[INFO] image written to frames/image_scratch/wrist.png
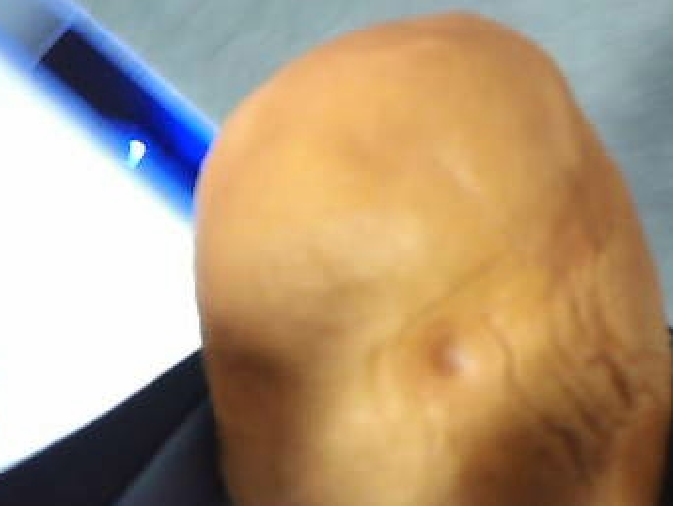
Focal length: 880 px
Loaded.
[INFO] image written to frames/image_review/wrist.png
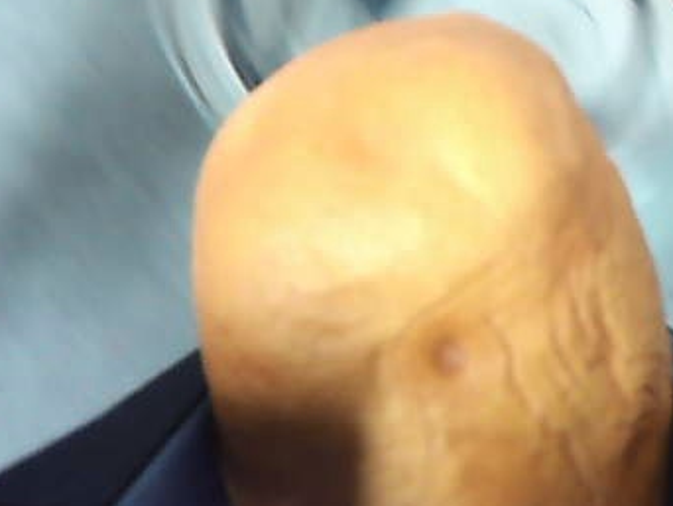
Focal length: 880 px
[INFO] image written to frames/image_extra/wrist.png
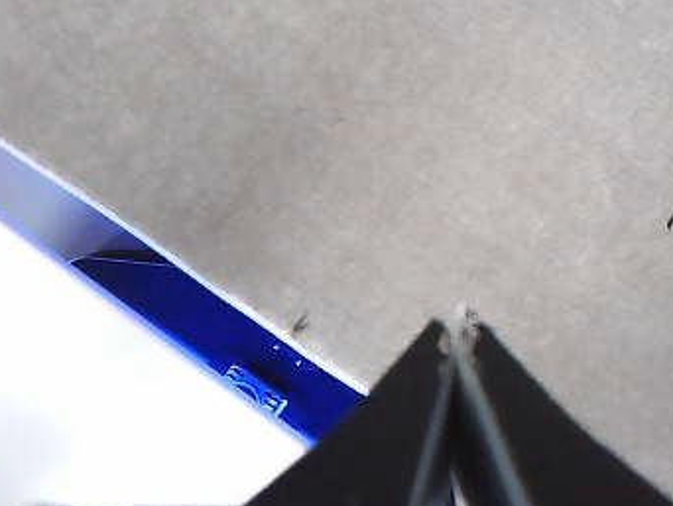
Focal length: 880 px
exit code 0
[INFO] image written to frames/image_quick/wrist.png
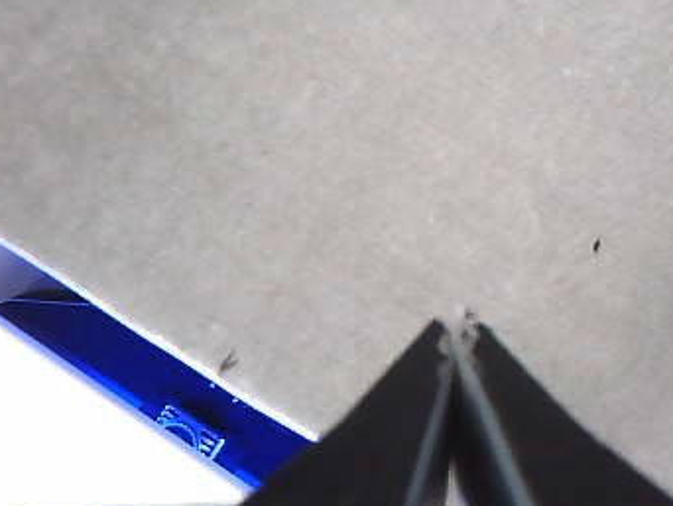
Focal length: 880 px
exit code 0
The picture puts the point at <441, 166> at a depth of 38.9 centimetres.
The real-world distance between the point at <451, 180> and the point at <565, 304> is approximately 7.4 centimetres.
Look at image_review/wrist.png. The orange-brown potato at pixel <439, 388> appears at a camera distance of 8.8 centimetres.
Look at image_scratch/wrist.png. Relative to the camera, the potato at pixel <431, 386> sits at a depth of 8.7 centimetres.
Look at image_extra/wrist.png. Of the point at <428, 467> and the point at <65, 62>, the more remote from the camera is the point at <65, 62>.
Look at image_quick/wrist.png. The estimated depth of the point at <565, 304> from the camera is 37.8 centimetres.
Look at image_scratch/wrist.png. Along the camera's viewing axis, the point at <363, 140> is 8.9 centimetres out.
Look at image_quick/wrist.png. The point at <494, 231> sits 38.4 centimetres from the camera.
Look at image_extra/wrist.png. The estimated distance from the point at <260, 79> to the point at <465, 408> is 30.6 centimetres.
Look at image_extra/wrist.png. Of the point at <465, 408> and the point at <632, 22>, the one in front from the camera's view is the point at <465, 408>.
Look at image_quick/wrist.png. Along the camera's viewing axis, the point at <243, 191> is 39.2 centimetres out.
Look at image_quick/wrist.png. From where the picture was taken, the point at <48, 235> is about 39.3 centimetres away.
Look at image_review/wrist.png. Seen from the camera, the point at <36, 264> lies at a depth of 48.9 centimetres.
